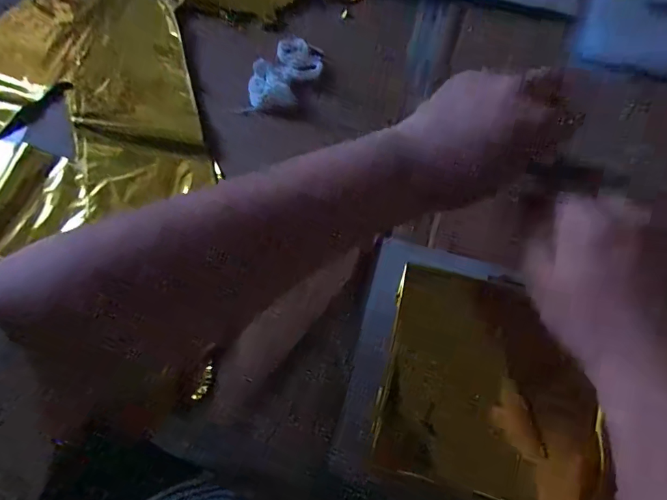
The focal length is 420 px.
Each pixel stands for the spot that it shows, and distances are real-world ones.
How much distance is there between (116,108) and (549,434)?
17.70 inches

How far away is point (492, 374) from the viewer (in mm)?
283

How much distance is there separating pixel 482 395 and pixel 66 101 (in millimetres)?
417

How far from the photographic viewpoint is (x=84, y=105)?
0.373 m

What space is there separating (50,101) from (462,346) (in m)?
0.403

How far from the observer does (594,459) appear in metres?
0.239

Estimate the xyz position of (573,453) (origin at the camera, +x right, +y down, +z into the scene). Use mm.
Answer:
(148, 125, 248)

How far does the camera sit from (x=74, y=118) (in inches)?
14.46

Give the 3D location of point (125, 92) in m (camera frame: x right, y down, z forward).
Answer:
(-0.200, -0.153, 0.412)

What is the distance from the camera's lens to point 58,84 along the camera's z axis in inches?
15.13

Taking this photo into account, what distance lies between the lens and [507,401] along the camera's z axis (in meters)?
0.275

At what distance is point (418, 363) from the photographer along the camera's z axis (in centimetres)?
29.8

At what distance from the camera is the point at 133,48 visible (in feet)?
1.349

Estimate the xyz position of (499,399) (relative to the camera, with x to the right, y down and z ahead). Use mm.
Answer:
(114, 102, 278)

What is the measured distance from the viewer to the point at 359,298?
31.2 centimetres
